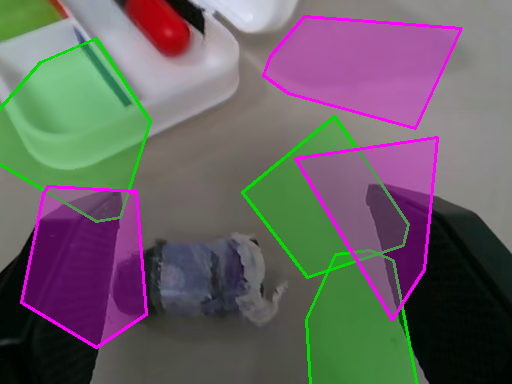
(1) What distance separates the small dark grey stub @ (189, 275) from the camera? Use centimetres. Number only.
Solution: 10.7
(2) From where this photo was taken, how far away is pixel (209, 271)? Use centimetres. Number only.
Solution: 10.9
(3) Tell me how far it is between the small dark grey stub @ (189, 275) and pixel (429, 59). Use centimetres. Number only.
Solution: 13.9
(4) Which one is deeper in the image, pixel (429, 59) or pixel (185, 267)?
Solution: pixel (429, 59)
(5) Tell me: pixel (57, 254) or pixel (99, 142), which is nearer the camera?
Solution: pixel (57, 254)
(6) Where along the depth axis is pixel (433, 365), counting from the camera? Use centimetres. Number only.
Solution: 7.8
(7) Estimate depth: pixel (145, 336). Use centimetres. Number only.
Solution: 11.6
